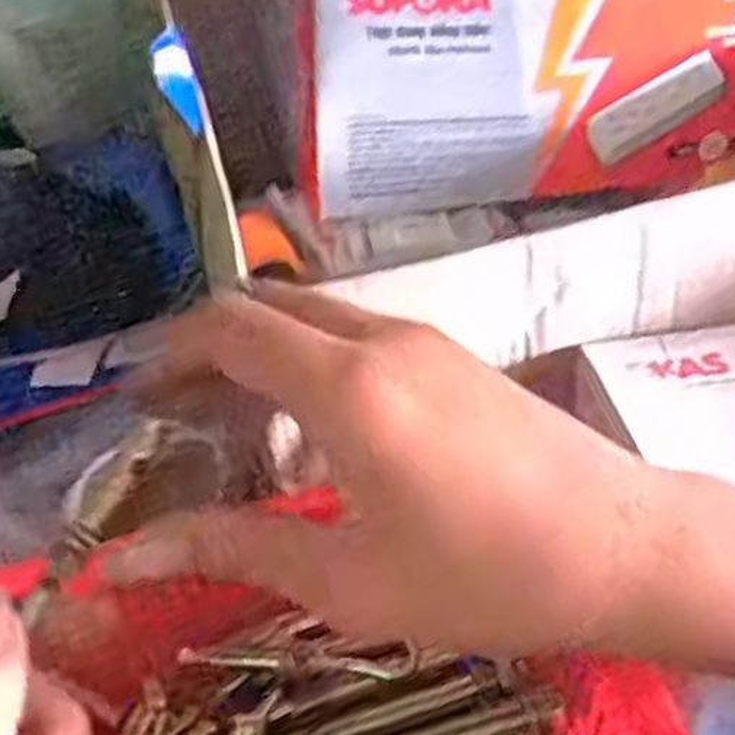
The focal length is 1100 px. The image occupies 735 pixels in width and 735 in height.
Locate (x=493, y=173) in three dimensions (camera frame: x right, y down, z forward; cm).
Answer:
(6.4, -9.8, 55.2)

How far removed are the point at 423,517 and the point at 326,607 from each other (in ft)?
0.133

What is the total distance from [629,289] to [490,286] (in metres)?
0.062

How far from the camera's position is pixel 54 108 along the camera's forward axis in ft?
1.971

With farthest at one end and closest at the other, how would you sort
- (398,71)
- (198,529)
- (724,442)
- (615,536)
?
1. (398,71)
2. (724,442)
3. (198,529)
4. (615,536)

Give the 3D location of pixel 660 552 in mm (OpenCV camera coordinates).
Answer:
(76, 48, 285)

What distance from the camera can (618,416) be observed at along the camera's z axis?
1.429 ft

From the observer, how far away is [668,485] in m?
0.298

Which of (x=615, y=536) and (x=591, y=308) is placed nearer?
(x=615, y=536)

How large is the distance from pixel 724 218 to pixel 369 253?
0.173m

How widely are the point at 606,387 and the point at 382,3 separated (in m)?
0.206

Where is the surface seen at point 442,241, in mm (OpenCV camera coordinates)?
(38, -64, 559)

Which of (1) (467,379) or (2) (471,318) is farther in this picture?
(2) (471,318)

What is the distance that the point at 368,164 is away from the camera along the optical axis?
53.7 cm

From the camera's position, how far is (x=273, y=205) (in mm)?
583

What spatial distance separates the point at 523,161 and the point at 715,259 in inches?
4.90

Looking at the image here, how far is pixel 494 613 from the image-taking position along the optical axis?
296 millimetres

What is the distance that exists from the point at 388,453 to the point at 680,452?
0.174 meters

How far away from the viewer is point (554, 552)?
11.36 inches

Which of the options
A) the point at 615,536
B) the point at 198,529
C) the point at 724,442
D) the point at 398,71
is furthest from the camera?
the point at 398,71

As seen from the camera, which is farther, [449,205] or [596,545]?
[449,205]

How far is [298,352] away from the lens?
29.2 centimetres

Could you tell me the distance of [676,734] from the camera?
1.195 ft
